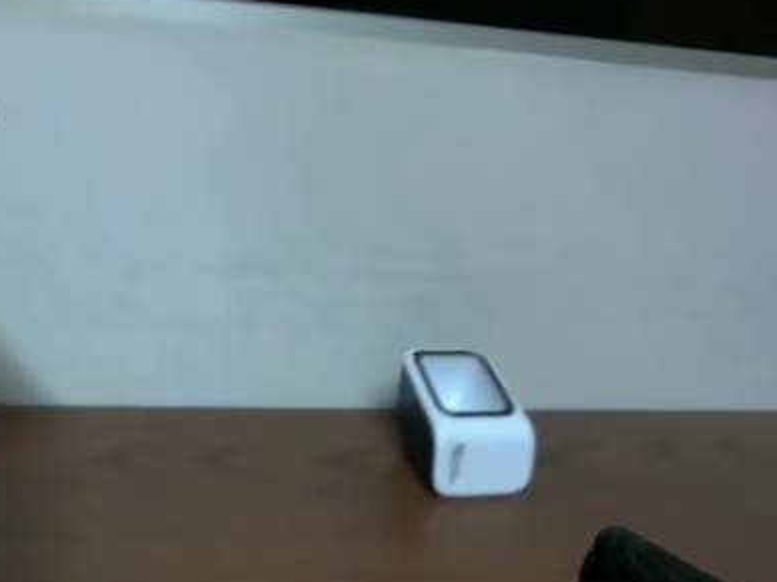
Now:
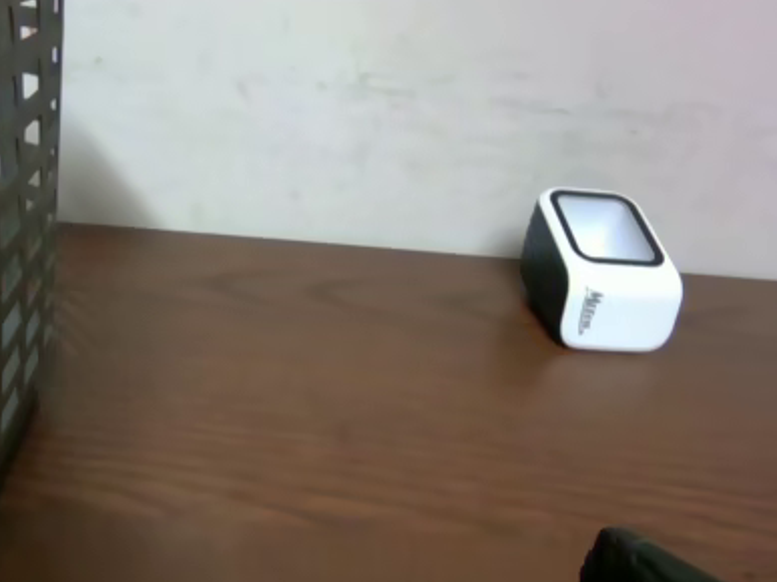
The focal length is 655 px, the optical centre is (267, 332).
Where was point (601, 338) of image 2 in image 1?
[469, 485]
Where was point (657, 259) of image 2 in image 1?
[509, 409]
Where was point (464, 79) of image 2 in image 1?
[327, 257]
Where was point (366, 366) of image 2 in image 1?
[256, 534]
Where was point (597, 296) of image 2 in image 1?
[461, 447]
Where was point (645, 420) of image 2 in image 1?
[514, 563]
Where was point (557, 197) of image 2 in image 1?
[419, 357]
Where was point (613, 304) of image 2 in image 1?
[476, 453]
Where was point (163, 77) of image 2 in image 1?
[52, 267]
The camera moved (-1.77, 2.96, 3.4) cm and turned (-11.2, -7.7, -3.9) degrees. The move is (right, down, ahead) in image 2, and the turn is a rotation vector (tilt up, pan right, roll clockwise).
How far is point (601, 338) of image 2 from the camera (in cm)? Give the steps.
Same point in image 1: (469, 485)
Lens distortion: small
With the camera's turn undone = (469, 485) rotated by (11.2, 7.7, 3.9) degrees = (556, 375)
Shift in x = 556 - 601 = -45 px
Pixels from centre = 556 - 267 = 289 px
Depth = (focal length * move right - pixels from centre * move ahead) / shift = (655 * (-1.77) - 289 * 3.4) / (-45) = (-1159.35 - 982.6) / (-45) = -2141.95 / (-45) = 47.6 cm
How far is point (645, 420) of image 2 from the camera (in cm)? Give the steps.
Same point in image 1: (514, 563)
Lens distortion: small
With the camera's turn undone = (514, 563) rotated by (11.2, 7.7, 3.9) degrees = (592, 455)
Shift in x = 592 - 645 = -53 px
Pixels from centre = 592 - 267 = 325 px
Depth = (focal length * move right - pixels from centre * move ahead) / shift = (655 * (-1.77) - 325 * 3.4) / (-53) = (-1159.35 - 1105) / (-53) = -2264.35 / (-53) = 42.7 cm
